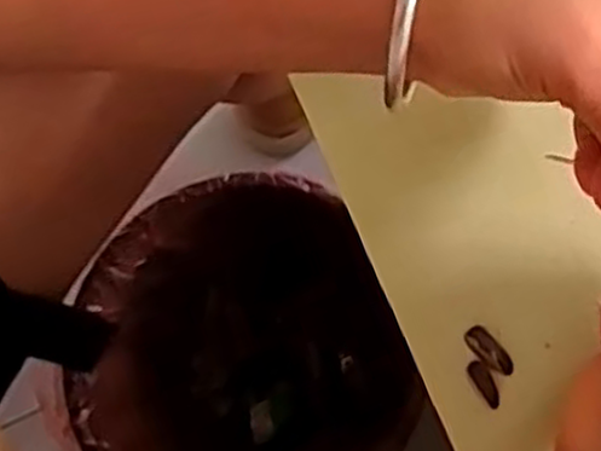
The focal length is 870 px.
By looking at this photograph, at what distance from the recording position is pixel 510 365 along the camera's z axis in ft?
1.048

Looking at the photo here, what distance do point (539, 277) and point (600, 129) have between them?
8.5 centimetres

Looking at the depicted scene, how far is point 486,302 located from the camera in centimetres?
32.2

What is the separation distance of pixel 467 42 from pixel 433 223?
98 mm

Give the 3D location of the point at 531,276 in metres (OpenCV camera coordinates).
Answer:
(0.087, 0.019, 0.321)

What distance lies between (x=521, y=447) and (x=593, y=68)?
5.83 inches

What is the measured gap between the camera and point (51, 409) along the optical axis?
60.0 cm

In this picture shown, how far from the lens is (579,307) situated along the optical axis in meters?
0.318

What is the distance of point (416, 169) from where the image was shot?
0.334 metres

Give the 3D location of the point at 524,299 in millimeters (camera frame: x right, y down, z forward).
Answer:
(84, 28, 321)

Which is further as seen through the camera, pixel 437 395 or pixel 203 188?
pixel 203 188

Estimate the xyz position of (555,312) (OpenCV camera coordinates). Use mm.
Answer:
(96, 33, 320)

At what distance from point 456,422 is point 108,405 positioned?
33.8cm

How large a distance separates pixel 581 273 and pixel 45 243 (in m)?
0.282

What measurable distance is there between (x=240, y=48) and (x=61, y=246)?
0.766ft

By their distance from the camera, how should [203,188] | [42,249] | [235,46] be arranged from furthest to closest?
1. [203,188]
2. [42,249]
3. [235,46]

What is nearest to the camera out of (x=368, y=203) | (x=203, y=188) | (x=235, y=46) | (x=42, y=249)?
(x=235, y=46)

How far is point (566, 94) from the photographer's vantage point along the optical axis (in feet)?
0.800

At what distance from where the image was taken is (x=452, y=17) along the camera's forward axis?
0.803 ft

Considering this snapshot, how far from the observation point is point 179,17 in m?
0.296

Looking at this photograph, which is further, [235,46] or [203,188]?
[203,188]

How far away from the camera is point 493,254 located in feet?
1.065

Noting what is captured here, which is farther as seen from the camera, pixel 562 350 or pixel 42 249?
pixel 42 249
